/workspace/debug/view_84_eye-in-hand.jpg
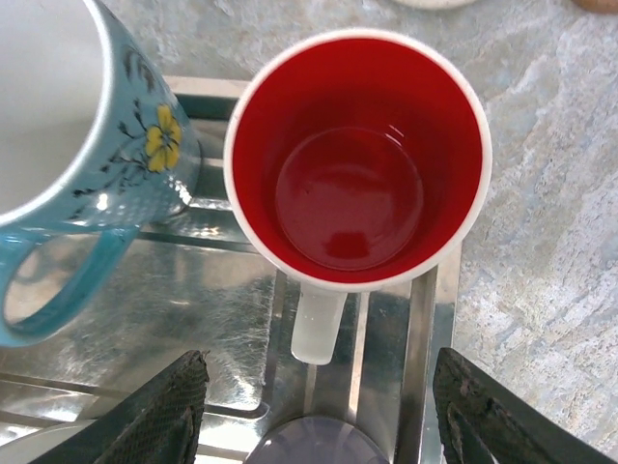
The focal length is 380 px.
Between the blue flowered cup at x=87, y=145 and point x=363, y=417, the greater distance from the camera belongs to point x=363, y=417.
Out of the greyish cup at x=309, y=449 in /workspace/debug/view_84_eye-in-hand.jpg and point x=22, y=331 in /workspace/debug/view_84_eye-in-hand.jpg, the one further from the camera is the greyish cup at x=309, y=449 in /workspace/debug/view_84_eye-in-hand.jpg.
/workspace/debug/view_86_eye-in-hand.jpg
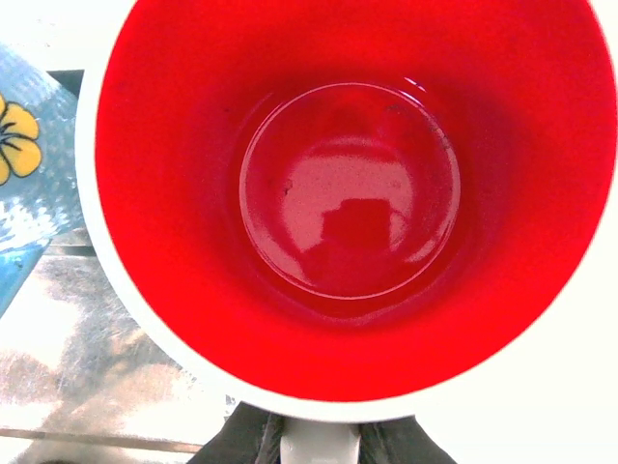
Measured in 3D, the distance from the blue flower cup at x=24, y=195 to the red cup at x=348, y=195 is 9.5 centimetres.
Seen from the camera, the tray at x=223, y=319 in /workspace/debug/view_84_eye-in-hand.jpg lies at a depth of 19.8 centimetres.
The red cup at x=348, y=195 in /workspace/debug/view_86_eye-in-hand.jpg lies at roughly 12.5 centimetres from the camera.
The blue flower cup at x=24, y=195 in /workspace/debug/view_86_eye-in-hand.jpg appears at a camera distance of 10.6 centimetres.
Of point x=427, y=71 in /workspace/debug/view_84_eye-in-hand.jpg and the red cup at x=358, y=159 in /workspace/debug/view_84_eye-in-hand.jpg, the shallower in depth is point x=427, y=71 in /workspace/debug/view_84_eye-in-hand.jpg.
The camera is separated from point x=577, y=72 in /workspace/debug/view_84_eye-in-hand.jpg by 19.5 centimetres.
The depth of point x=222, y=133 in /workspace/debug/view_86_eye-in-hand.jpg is 10.3 centimetres.
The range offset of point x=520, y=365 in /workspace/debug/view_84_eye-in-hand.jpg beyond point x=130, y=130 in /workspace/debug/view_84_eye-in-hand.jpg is 7.5 centimetres.
